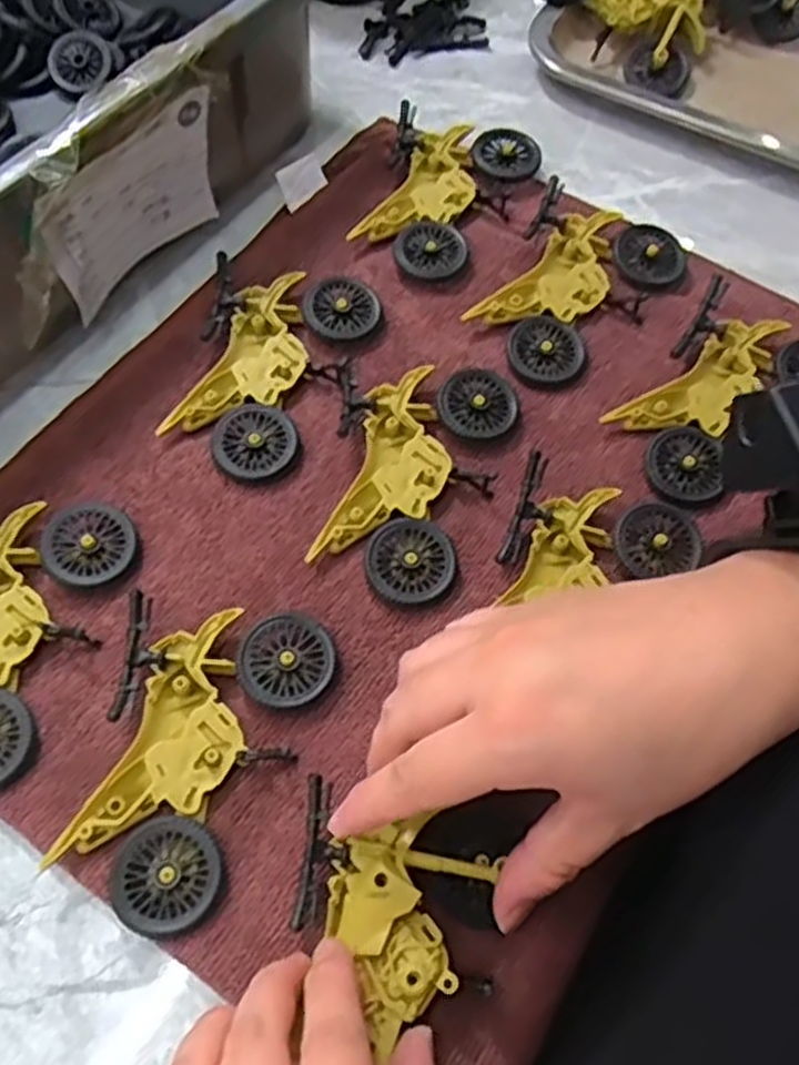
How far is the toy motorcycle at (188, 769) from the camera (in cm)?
30.5
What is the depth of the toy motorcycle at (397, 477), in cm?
35.9
